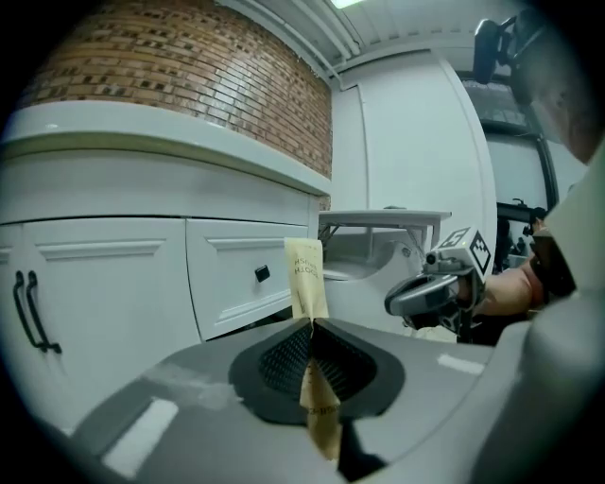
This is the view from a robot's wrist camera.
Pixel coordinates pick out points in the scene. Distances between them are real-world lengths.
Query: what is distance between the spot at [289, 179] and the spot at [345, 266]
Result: 71.6 cm
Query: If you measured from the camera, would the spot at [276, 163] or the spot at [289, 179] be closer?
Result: the spot at [276, 163]
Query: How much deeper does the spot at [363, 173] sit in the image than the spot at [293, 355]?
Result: 104.2 cm
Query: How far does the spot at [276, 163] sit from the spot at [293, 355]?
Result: 29.7 cm
